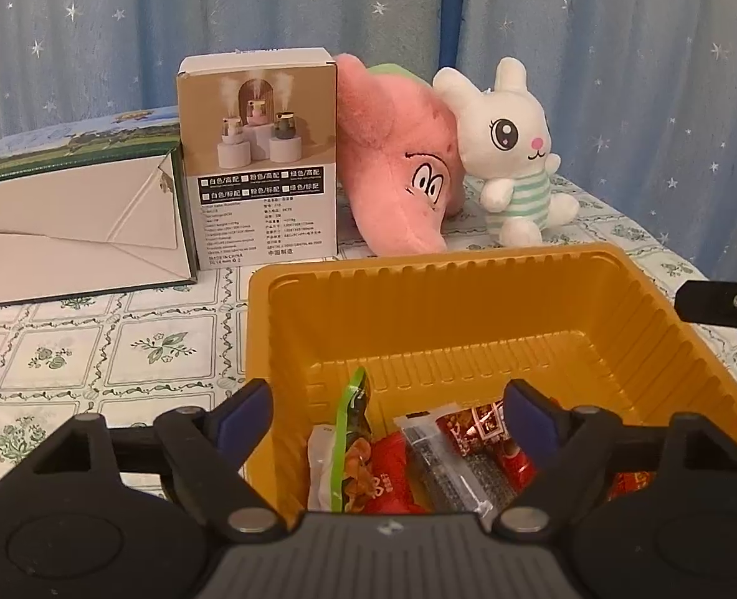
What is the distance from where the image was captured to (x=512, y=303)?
1.050 ft

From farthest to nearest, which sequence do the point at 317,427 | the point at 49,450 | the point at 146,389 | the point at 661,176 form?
the point at 661,176 → the point at 146,389 → the point at 317,427 → the point at 49,450

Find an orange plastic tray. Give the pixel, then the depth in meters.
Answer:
(463, 278), 0.305 meters

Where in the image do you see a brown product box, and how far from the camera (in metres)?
(257, 160), 0.371 metres

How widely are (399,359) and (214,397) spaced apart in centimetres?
12.8

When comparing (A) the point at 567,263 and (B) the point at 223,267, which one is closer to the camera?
(A) the point at 567,263

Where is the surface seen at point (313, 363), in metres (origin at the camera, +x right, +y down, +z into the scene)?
(-0.037, 0.043, 0.310)

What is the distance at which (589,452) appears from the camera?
0.078 metres

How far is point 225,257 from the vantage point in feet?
1.357

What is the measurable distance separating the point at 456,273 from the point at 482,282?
0.80 inches

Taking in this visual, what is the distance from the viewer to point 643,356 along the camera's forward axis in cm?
27.9

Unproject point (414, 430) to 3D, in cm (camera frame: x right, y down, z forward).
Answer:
(2.4, 7.1, 24.5)

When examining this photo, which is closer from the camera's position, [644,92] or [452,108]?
[452,108]

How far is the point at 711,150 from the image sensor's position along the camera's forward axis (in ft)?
2.072

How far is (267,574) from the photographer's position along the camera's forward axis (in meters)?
0.051

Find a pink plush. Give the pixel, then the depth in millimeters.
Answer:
(401, 179), 412 millimeters

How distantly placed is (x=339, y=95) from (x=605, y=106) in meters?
0.509

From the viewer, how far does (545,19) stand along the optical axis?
0.510m

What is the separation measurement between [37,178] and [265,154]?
0.202 meters

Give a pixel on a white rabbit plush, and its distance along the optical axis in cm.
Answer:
(514, 147), 39.4 cm

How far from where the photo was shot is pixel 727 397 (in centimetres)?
20.8
